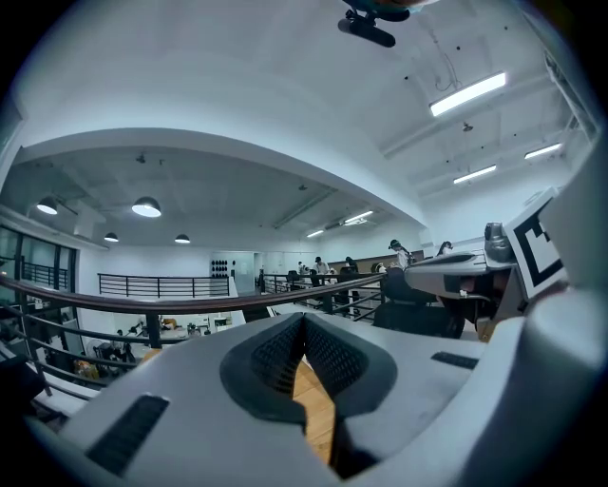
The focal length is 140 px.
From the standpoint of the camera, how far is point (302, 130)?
136.1cm

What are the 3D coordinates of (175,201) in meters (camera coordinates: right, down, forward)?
(-3.745, -1.220, 3.322)

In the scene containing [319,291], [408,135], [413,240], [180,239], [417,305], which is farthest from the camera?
[180,239]

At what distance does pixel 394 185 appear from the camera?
8.181 feet

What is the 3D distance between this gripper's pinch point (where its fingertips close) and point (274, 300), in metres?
0.903

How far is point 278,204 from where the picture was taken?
14.782ft

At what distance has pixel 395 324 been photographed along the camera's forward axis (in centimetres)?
67.8

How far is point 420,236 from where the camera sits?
11.266 ft

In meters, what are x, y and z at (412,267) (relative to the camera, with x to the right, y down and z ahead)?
(0.140, 0.032, 0.155)

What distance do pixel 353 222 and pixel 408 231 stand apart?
1.831 meters

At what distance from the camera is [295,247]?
19.207 feet

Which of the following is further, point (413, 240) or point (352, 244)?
point (352, 244)

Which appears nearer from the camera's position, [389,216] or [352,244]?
[389,216]

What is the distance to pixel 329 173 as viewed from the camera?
145.2 cm

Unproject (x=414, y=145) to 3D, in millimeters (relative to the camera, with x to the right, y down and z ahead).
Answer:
(2176, -1900, 2051)

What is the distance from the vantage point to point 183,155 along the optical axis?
2072 millimetres

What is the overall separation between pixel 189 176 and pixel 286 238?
156.96 inches

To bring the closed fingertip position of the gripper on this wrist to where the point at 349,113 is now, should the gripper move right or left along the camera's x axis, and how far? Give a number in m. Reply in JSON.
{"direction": "right", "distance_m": 0.751}

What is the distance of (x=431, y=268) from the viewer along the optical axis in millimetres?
129

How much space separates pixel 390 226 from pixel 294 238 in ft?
11.902

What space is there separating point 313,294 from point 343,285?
347 mm

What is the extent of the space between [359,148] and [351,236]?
361.4 cm

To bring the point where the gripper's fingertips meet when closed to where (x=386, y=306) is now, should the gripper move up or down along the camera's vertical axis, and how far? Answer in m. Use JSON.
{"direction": "down", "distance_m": 0.350}

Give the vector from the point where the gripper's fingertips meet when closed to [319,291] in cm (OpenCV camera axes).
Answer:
(12.9, 34.4, 101.6)

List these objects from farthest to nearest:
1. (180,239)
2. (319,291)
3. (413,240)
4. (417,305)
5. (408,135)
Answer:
(180,239), (413,240), (408,135), (319,291), (417,305)

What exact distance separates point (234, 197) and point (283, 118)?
121.47 inches

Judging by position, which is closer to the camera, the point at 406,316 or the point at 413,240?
the point at 406,316
